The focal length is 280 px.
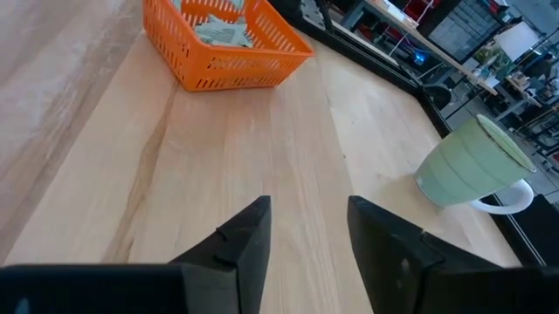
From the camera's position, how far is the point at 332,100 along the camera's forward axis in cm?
39.7

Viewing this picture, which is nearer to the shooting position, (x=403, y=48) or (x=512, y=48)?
(x=512, y=48)

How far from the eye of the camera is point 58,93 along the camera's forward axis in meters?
0.18

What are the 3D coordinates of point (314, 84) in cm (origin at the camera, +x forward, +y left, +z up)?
(40.1, -4.6, 10.6)

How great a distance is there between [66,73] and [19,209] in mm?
106

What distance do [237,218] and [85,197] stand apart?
118 millimetres

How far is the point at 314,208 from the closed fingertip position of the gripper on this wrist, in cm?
13.9

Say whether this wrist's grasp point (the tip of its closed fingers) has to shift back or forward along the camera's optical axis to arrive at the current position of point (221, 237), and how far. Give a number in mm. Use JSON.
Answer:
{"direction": "back", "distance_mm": 39}

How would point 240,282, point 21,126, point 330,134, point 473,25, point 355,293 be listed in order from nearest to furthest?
point 240,282 → point 21,126 → point 355,293 → point 330,134 → point 473,25

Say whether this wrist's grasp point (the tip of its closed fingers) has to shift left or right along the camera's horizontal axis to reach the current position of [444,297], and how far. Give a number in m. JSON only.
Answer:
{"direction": "right", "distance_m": 0.020}

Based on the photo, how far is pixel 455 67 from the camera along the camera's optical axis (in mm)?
2341

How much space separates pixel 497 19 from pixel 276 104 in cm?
254.8

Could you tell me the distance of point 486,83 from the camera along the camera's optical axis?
2477mm

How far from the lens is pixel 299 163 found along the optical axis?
272mm

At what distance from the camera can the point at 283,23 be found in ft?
1.06

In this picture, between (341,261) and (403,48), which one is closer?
(341,261)

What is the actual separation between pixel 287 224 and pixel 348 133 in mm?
184

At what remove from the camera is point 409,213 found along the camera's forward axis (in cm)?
32.2

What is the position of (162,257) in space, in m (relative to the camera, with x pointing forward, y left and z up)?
(0.156, 0.066, -0.055)

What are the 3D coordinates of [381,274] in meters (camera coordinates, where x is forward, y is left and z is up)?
(0.078, -0.028, -0.032)

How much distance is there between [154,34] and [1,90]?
12.5 cm

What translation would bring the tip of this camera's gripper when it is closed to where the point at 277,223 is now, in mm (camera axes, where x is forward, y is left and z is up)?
(104, 14, -30)

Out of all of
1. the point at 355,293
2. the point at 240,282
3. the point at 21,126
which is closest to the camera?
the point at 240,282

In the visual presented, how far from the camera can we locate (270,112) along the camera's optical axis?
29.9 centimetres

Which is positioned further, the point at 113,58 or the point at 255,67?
the point at 255,67

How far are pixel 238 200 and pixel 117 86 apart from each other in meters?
0.13

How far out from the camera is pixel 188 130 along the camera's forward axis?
0.732 ft
